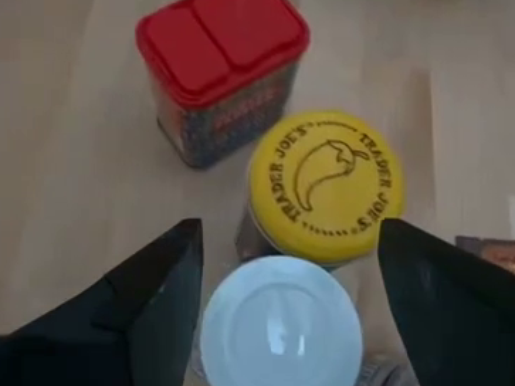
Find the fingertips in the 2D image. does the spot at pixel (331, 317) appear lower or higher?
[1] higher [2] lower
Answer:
[2] lower
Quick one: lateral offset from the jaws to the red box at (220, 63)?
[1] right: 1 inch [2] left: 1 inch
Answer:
[2] left: 1 inch
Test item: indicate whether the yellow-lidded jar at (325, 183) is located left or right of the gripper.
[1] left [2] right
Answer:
[2] right
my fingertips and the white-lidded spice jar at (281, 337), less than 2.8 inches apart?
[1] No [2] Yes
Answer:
[2] Yes
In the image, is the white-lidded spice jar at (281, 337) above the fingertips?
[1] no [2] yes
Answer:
[1] no
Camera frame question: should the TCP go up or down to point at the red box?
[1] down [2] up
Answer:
[2] up
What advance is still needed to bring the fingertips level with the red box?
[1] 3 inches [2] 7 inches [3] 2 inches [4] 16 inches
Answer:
[1] 3 inches
